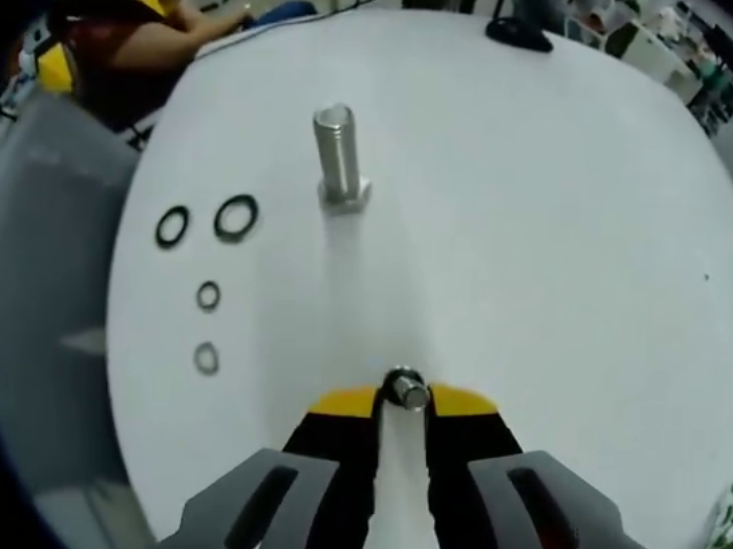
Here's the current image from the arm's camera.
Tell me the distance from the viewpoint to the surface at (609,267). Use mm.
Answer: 153 millimetres
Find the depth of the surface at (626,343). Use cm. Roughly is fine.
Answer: 13 centimetres
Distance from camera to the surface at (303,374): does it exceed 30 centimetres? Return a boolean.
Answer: false
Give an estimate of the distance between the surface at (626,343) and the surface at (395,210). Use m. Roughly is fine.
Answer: 0.19 metres
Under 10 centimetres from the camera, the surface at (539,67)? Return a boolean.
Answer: false
